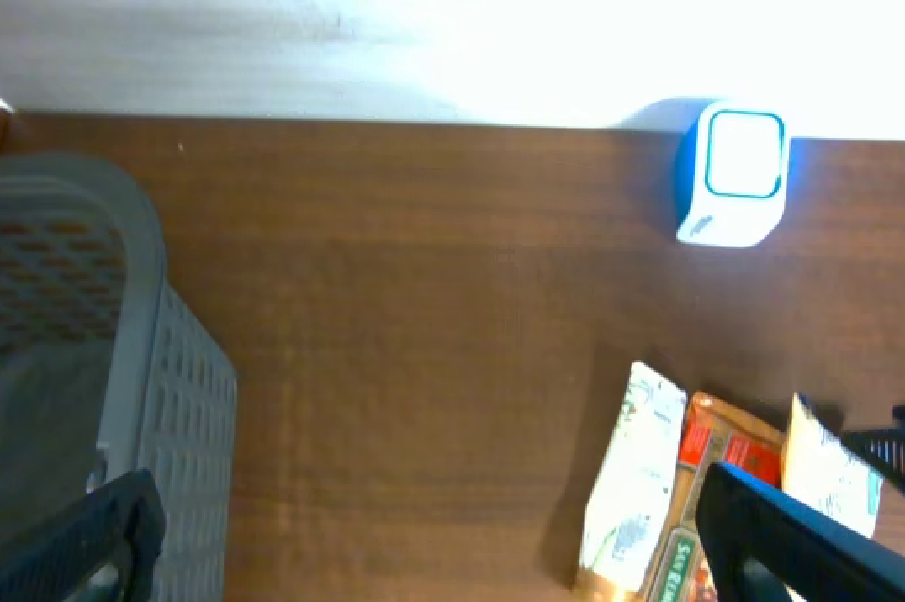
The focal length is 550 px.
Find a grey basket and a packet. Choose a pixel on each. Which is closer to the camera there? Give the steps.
Grey basket: pixel (64, 370), depth ~ 52.8 cm
Packet: pixel (636, 478), depth ~ 47.5 cm
Comparison: 47.5 < 52.8
Closer: packet
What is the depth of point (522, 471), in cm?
51.4
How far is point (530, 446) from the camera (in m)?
0.52
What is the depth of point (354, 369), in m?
0.55
